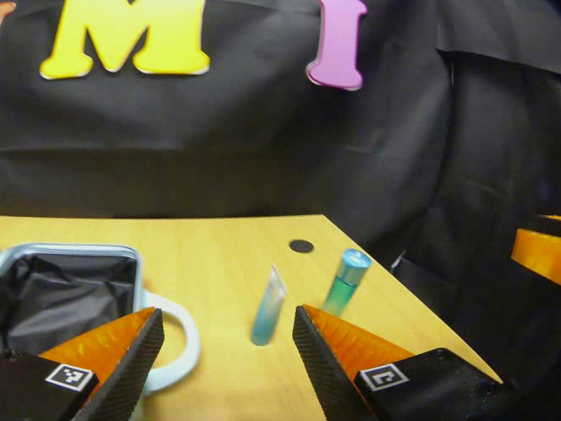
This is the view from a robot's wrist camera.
Input: Depth-wise, which is further back, the teal bottle at pixel [345, 281] or pixel [124, 142]?
Output: pixel [124, 142]
Input: Distance from camera to the small pale suitcase at pixel [67, 249]: does it exceed 14 cm? Write 1 for yes and 0 for no.
Output: 1
Input: I'd like to know the distance between the table at pixel [220, 237] and the translucent blue tube at pixel [269, 306].
Output: 27.3 cm
Input: What is the depth separation between the translucent blue tube at pixel [269, 306] and pixel [424, 55], the farther of the two?
Output: 26.4 cm
Input: Is pixel [332, 190] farther from the camera than the table at pixel [220, 237]? Write 1 for yes and 0 for no.
Output: 1
Input: distance from camera to pixel [118, 120]?
Output: 40.6 cm
